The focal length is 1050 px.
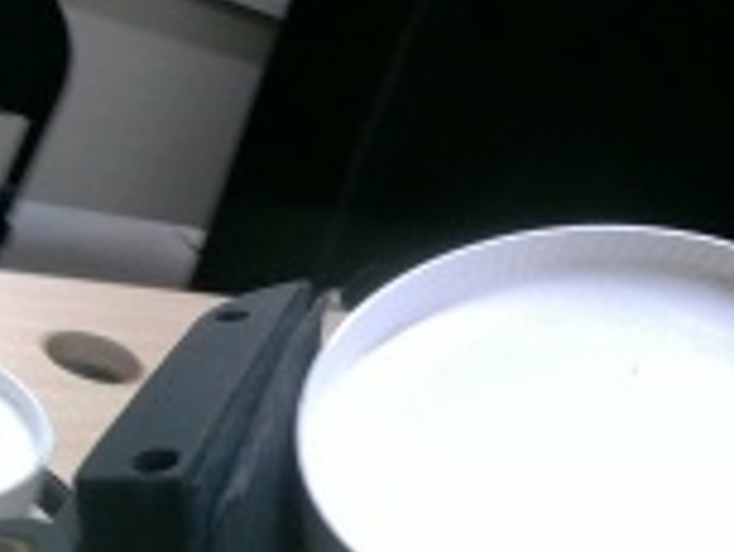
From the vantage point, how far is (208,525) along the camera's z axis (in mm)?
72

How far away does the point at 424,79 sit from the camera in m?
1.627

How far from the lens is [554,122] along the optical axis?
151.0 centimetres

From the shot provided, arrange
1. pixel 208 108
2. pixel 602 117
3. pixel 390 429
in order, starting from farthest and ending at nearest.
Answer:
pixel 208 108 → pixel 602 117 → pixel 390 429

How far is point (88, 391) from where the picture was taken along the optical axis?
20.38 inches

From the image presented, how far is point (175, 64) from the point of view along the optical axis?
177.5cm

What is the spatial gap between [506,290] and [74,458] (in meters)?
0.386

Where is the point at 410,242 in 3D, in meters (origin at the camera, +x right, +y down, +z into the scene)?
(0.075, -0.054, 1.700)

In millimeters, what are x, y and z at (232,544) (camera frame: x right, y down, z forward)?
(-9, 19, 75)

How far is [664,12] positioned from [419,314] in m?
1.384

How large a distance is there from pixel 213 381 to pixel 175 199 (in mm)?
1853

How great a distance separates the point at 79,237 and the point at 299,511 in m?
1.753

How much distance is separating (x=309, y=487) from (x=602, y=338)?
31mm

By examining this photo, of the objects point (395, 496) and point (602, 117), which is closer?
point (395, 496)

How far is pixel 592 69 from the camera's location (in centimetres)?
146.9

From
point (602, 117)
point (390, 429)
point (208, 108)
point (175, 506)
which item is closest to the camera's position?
point (175, 506)

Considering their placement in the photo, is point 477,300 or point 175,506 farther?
point 477,300

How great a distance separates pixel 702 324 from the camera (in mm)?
97

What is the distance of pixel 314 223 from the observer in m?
1.695

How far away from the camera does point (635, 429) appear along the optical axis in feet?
0.288

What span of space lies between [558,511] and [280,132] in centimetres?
153.7

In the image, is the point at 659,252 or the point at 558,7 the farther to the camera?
the point at 558,7

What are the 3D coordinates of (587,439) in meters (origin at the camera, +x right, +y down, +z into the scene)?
(0.019, 0.014, 0.088)
